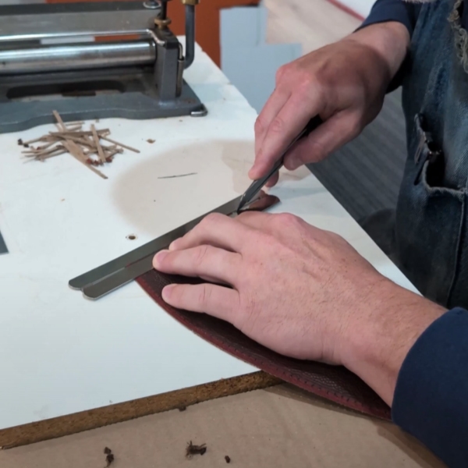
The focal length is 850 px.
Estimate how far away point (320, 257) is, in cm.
59.5
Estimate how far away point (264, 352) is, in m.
0.584
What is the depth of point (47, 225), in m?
0.676
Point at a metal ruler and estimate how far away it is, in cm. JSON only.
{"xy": [148, 252], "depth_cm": 65.5}
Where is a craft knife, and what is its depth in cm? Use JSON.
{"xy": [277, 164], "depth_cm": 71.1}
